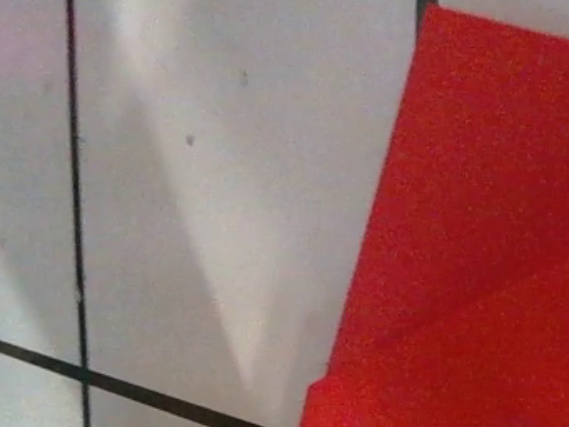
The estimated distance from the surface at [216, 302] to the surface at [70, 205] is 5.7 cm.
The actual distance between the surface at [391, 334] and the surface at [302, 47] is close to 5.1 cm.
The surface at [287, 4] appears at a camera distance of 11.8 cm.
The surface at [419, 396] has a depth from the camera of 9.4 cm.
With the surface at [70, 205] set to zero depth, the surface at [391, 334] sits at -7.2 cm.
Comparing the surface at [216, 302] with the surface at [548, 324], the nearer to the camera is the surface at [548, 324].
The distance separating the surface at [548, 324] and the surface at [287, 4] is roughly 7.1 cm.
